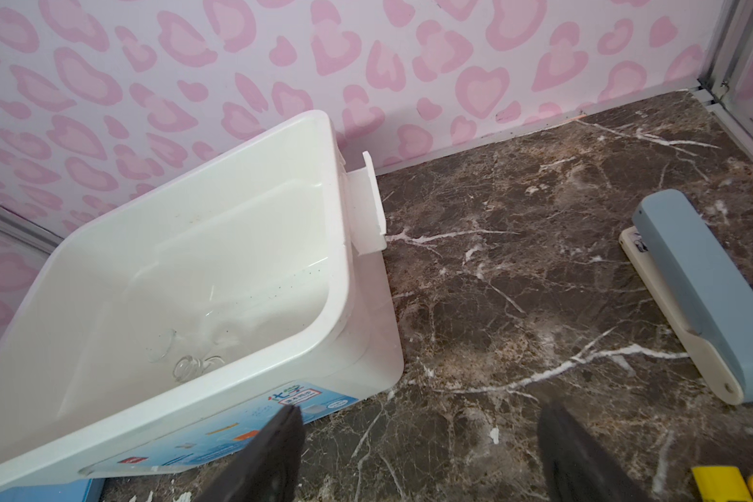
Operator: If the next step is backing off from the blue stapler, which way, right or left in the camera image, should the gripper head?
Robot: left
Operator: Suppose the picture is rotated 180 degrees. Which side of the gripper would the blue stapler then be on, right or left?
Robot: left
Operator: Would the white bin located at (x=223, y=268) be cut away before the middle if you cropped the photo bit by bit from its left side?
Robot: yes
